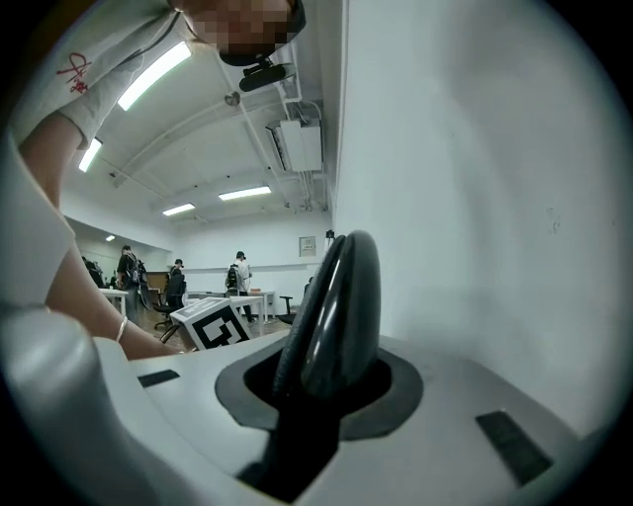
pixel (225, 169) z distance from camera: 2.87 meters
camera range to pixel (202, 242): 4.43 meters
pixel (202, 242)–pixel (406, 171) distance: 6.01 meters
